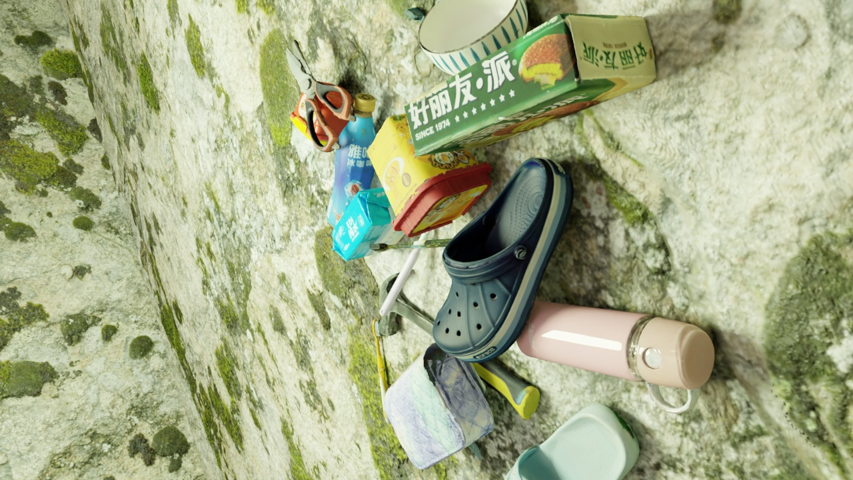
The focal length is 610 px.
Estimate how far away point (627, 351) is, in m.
0.582
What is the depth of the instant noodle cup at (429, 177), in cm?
74.8
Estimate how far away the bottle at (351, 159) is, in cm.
93.3
